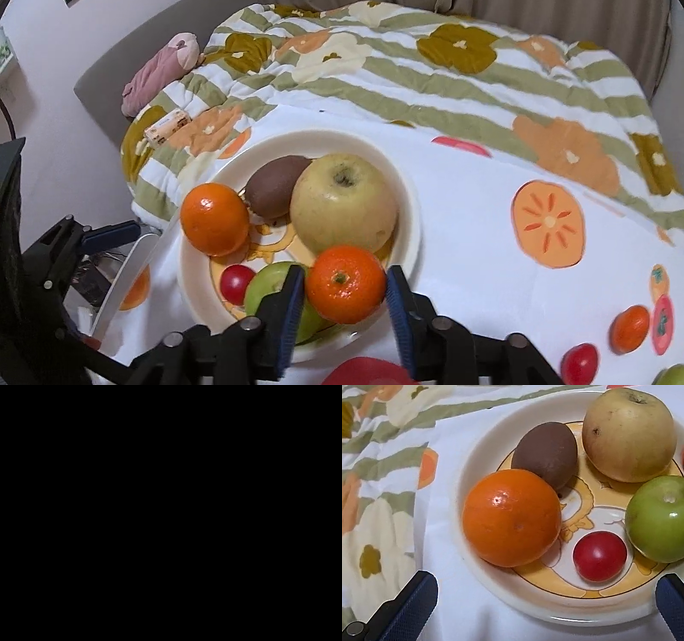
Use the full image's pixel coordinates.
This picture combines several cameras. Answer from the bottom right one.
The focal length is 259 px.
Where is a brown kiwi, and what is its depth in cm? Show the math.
Pixel: (545, 455)
Edge pixels: (522, 438), (577, 467)
Size in the image = √((577 - 522)² + (467 - 438)²) = 62 px
Real size ≈ 4.7 cm
Distance from the camera = focal length · real size / size in the image = 259 · 4.7 / 62 = 19.6 cm
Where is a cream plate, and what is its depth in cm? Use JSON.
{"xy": [487, 441], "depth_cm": 21.1}
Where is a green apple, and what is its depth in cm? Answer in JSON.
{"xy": [666, 524], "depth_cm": 13.0}
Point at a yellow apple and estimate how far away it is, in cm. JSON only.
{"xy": [629, 436], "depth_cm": 15.5}
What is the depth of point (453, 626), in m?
0.159
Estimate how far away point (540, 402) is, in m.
0.223
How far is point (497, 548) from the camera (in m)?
0.141
